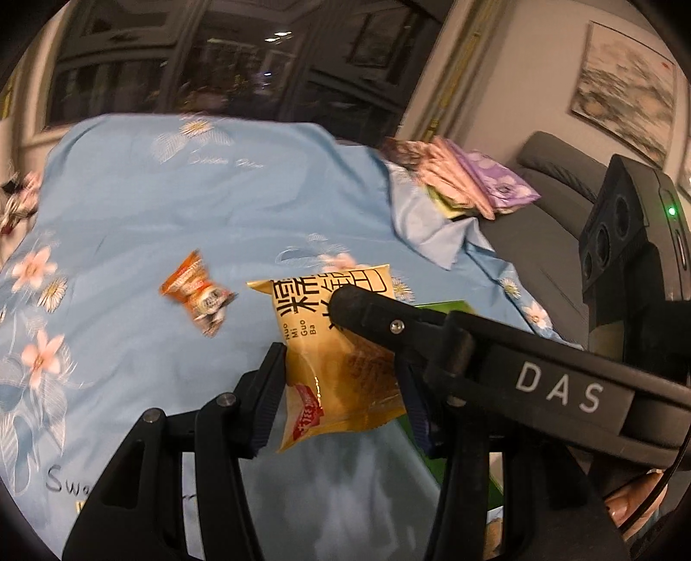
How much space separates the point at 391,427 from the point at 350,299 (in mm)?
231

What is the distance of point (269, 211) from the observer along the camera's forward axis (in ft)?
1.79

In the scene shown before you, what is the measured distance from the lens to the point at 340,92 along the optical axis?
42.28 inches

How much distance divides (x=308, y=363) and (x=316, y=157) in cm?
60.3

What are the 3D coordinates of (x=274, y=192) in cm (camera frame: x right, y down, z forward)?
(-16.2, -20.2, 55.4)

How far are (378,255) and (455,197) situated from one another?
0.35 metres

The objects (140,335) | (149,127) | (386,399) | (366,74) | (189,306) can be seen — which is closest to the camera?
(386,399)

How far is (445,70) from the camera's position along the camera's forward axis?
1.02 metres

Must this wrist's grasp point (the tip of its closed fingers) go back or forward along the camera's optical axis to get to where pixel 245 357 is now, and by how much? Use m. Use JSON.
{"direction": "forward", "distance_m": 0.149}

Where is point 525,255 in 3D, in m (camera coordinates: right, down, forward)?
(0.573, -0.086, 0.706)

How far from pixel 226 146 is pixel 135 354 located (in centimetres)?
46.0

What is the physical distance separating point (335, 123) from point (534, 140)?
100.3cm

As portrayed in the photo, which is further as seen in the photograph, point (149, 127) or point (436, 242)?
point (436, 242)

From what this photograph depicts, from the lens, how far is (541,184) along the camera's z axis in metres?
0.78

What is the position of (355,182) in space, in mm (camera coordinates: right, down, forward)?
(24, -256, 646)

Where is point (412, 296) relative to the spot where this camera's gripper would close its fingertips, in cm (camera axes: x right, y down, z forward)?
(12.8, -0.8, 37.2)

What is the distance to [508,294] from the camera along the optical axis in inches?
25.28

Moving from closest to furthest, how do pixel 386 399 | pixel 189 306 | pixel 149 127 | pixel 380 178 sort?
pixel 386 399, pixel 189 306, pixel 149 127, pixel 380 178

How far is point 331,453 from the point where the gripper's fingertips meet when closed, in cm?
16.0

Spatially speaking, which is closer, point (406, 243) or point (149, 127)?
point (149, 127)

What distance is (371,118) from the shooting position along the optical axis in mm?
1296

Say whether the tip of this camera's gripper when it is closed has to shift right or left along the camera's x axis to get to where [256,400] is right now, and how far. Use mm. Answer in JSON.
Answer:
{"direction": "left", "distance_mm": 28}

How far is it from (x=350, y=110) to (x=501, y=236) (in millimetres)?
1006

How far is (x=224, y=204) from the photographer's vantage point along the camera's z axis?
49.8 centimetres

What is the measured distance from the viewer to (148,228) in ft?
1.23

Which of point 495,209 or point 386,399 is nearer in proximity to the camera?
point 386,399

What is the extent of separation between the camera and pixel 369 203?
67.7 cm
